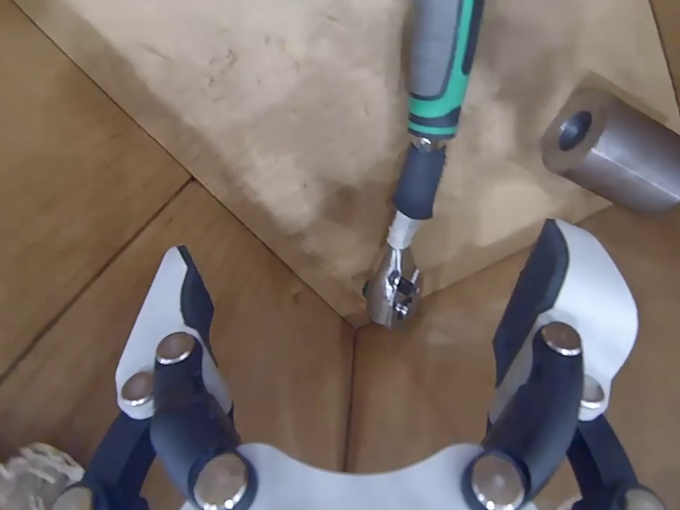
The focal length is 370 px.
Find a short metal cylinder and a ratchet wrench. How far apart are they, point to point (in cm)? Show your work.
Short metal cylinder: at (622, 159), depth ≈ 14.8 cm
Ratchet wrench: at (437, 40), depth ≈ 13.6 cm
Offset across the image ≈ 9.0 cm
Depth offset = 14.8 - 13.6 = 1.2 cm
Straight-line distance = sqrt(offset across the image^2 + depth offset^2) = sqrt(9.0^2 + 1.2^2) = 9.1 cm
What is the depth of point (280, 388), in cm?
17.9
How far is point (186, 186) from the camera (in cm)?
19.1
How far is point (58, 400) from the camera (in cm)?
10.5
